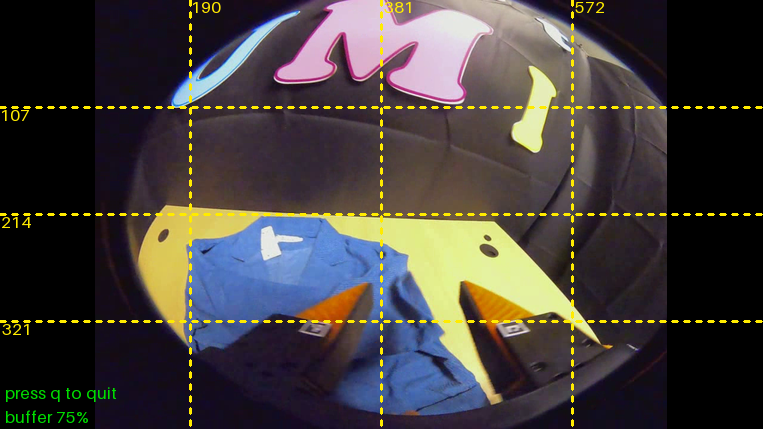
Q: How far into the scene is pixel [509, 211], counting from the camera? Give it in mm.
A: 556
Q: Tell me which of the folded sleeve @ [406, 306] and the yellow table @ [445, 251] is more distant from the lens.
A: yellow table
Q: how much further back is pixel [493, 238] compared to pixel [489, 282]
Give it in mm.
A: 151
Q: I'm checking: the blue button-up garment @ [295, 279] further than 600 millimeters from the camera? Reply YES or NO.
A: NO
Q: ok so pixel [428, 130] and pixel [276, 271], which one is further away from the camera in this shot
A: pixel [428, 130]
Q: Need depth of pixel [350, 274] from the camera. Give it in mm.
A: 282
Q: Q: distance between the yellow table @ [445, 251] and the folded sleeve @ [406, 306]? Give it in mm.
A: 192
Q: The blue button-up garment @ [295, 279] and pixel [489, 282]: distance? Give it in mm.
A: 357
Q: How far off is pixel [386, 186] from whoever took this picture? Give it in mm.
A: 435
